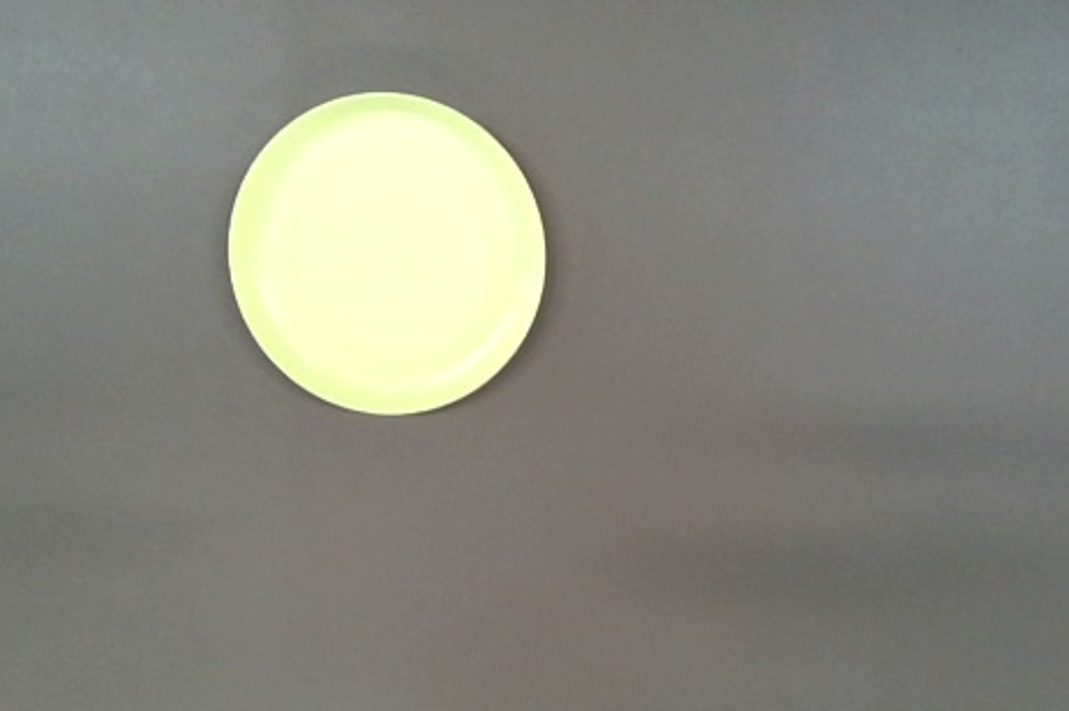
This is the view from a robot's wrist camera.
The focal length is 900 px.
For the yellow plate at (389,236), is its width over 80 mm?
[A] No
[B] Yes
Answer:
[B]
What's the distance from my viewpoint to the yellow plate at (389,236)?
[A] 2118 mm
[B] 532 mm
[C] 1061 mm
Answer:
[B]
